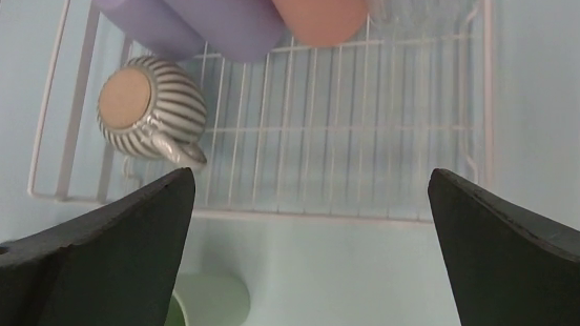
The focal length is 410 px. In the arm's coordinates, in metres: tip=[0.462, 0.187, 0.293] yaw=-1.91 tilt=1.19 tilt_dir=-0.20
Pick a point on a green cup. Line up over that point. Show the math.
Green cup: pixel (206, 319)
Spot straight below the gripper: (406, 220)
Gap right in the picture ≈ -0.154 m
Gap up in the picture ≈ -0.081 m
Picture right, in the arm's axes = (cos(yaw), sin(yaw)) = (cos(-1.91), sin(-1.91)) = (-0.333, -0.943)
Picture up, in the arm's axes = (-sin(yaw), cos(yaw)) = (0.943, -0.333)
Move = gap right * picture right + gap up * picture up = -0.154 * (-0.333, -0.943) + (-0.081) * (0.943, -0.333) = (-0.025, 0.172) m
Target = tip + move = (0.462, 0.187) + (-0.025, 0.172) = (0.437, 0.359) m
Length of the move = sqrt((-0.025)^2 + 0.172^2) = 0.174 m
Lined up before the move (within 0.02 m)? 0.174 >= 0.02, so no
